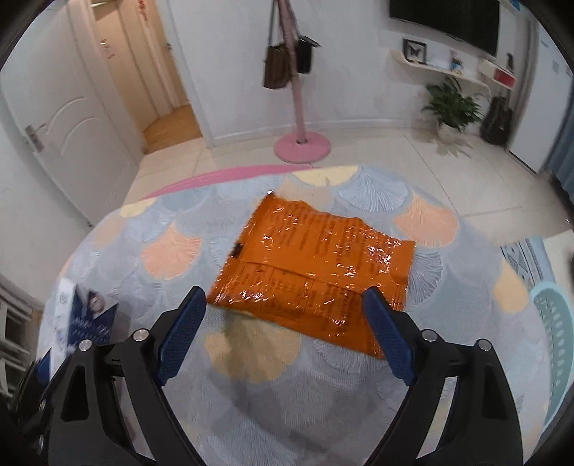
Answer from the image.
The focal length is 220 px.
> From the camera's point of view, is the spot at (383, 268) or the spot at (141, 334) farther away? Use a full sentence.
As for the spot at (141, 334) and the spot at (383, 268), the farther away is the spot at (383, 268).
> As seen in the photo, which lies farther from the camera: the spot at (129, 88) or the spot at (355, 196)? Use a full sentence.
Between the spot at (129, 88) and the spot at (355, 196), the greater distance from the camera belongs to the spot at (129, 88).
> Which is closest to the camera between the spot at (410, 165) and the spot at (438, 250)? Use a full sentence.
For the spot at (410, 165) versus the spot at (438, 250), closer to the camera is the spot at (438, 250).
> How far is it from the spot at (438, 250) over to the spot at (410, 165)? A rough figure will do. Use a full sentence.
Taking depth into account, the spot at (438, 250) and the spot at (410, 165) are 1365 mm apart.
